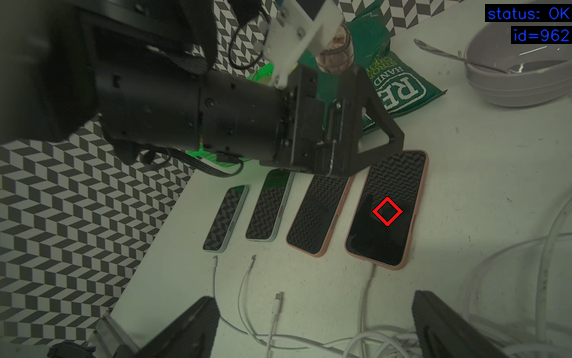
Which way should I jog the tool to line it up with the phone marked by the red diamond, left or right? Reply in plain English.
Looks like right.
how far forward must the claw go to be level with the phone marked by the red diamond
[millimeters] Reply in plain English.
About 136 millimetres, forward only.
